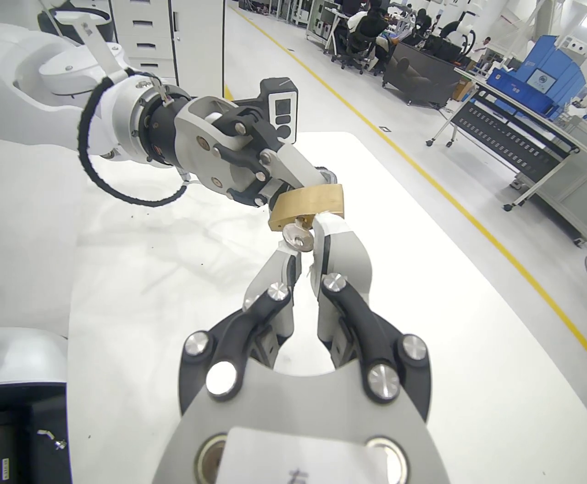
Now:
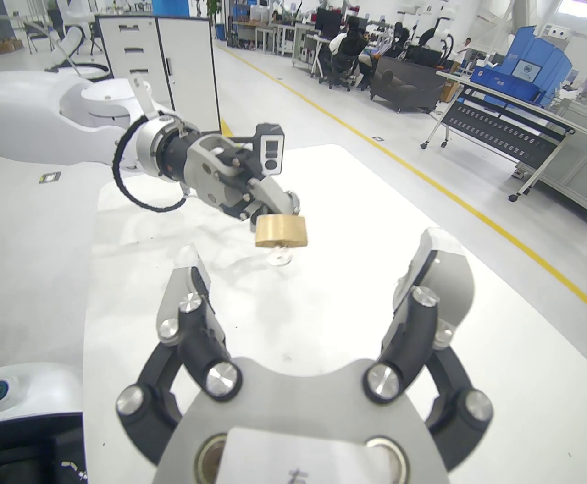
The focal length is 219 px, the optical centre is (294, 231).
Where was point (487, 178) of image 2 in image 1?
[486, 184]
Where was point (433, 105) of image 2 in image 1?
[444, 102]
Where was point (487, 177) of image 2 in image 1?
[485, 183]
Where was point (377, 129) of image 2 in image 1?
[385, 119]
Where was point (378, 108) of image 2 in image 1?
[389, 97]
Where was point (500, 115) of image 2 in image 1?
[507, 122]
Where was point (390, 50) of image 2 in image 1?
[410, 37]
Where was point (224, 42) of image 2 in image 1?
[236, 3]
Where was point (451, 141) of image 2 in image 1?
[457, 142]
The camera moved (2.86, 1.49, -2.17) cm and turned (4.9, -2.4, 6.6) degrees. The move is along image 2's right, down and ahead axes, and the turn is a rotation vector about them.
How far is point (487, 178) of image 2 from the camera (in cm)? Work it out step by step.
Same point in image 1: (486, 184)
Lens distortion: too large to triangulate
Depth by eye ~ 216.0 cm
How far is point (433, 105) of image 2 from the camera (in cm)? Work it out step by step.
Same point in image 1: (444, 102)
Lens distortion: too large to triangulate
Depth by eye ~ 375.1 cm
